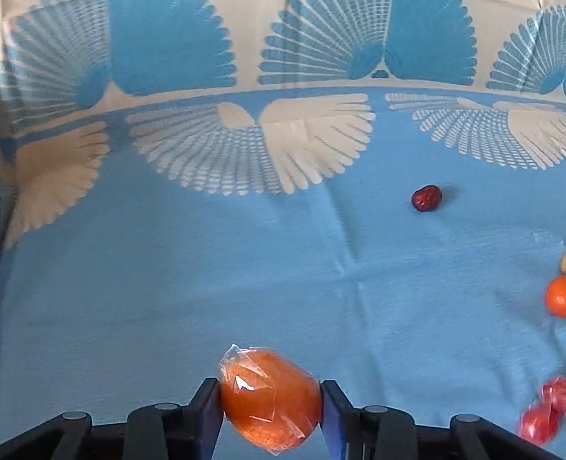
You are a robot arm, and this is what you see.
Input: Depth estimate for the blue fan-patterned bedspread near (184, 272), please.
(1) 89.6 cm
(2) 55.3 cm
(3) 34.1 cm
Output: 3
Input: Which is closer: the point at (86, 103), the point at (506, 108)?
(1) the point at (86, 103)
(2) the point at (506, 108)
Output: 1
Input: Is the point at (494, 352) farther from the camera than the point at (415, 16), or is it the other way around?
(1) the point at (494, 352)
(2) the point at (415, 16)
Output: 2
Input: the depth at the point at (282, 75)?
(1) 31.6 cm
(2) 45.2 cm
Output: 2
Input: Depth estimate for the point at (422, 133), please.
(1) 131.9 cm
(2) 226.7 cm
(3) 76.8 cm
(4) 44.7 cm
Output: 4
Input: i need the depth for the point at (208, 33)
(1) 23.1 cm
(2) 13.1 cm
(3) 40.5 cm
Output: 3
